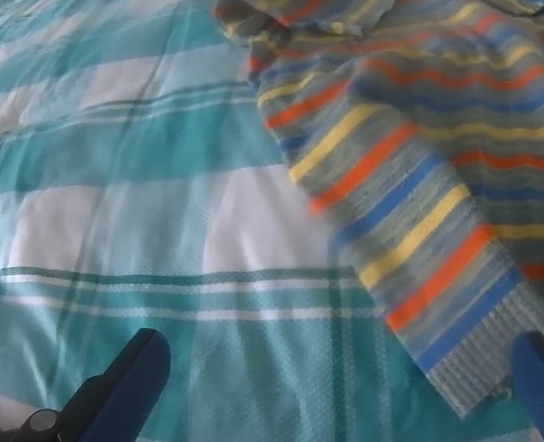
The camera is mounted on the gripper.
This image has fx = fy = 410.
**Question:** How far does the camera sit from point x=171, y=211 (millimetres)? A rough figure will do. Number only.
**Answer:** 266

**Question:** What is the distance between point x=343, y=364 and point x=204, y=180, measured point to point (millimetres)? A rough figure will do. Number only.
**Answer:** 151

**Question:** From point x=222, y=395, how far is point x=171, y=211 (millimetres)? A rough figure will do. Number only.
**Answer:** 124

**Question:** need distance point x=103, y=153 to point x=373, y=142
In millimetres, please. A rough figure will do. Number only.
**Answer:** 221

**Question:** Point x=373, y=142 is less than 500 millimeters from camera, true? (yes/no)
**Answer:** Yes.

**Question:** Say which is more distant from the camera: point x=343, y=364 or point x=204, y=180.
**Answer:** point x=204, y=180

